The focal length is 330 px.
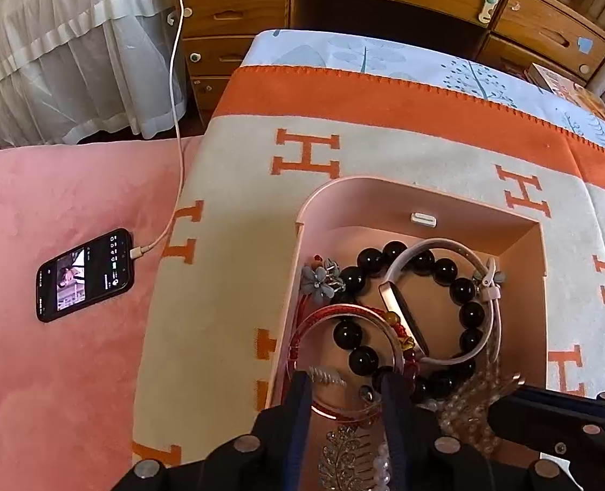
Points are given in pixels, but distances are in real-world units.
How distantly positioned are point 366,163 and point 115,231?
0.991 feet

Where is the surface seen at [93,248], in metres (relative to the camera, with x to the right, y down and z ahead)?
(-0.258, -0.007, 0.350)

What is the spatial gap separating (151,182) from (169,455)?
0.34m

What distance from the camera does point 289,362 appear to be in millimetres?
158

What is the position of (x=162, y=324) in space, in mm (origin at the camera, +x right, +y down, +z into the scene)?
(-82, 43, 177)

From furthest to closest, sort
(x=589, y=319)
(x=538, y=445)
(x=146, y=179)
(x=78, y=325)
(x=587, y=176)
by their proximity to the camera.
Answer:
(x=146, y=179)
(x=78, y=325)
(x=587, y=176)
(x=589, y=319)
(x=538, y=445)

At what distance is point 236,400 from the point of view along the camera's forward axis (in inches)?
6.21

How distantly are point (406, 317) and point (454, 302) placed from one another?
1.64 inches

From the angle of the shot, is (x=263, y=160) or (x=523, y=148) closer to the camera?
(x=263, y=160)

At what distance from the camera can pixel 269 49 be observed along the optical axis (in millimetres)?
305

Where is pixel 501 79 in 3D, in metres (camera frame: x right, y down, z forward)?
(0.225, -0.211, 0.308)

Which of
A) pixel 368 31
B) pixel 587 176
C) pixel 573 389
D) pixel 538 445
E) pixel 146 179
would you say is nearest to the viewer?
pixel 538 445

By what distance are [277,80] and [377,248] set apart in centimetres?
18.5

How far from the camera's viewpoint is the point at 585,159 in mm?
254

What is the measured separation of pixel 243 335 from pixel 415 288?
10.1cm

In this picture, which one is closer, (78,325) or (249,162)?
(249,162)

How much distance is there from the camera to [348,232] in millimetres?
194

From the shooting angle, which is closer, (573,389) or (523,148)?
(573,389)

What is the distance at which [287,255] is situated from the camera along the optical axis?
19.5 centimetres

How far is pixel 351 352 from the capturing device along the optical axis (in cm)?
16.4

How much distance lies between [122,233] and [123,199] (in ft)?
0.18

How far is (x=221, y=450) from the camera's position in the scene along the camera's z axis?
0.07m

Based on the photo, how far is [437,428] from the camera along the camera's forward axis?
0.249 feet
